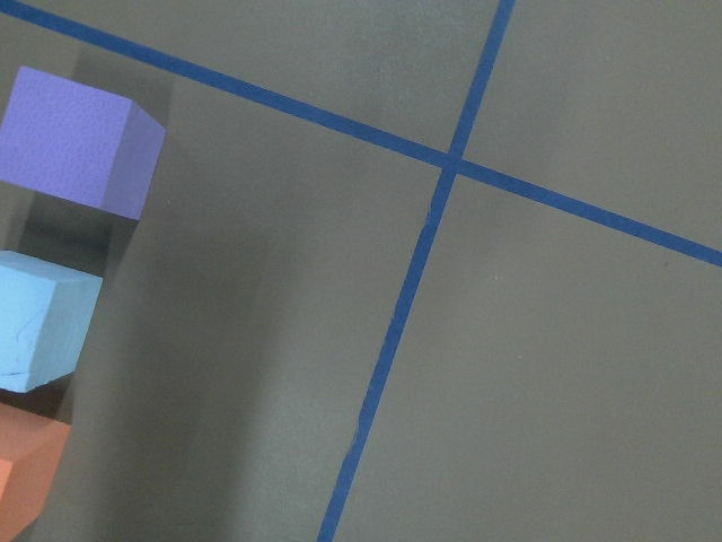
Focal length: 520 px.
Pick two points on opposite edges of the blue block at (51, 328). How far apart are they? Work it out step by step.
Real size ≈ 6.8 cm
Edge pixels: (51, 263), (51, 379)
Size in the image = 379 - 263 = 116 px
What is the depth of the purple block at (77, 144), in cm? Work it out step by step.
Real size ≈ 6.0 cm
Edge pixels: (62, 197), (95, 88)
Size in the image = sqrt((95 - 62)^2 + (197 - 88)^2) = 114 px
Distance = focal length * real size / size in the image = 520 * 6.0 / 114 = 27.4 cm
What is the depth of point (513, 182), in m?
0.35
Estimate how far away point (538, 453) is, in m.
0.35
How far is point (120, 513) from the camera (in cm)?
33.3
